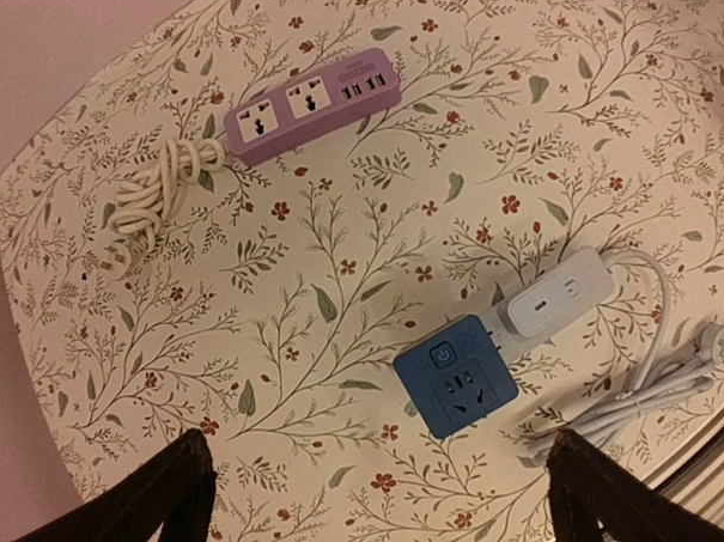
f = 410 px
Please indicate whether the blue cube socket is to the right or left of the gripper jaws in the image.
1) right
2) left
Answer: 1) right
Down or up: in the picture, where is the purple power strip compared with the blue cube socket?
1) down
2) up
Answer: 2) up
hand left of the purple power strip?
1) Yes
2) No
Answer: 2) No
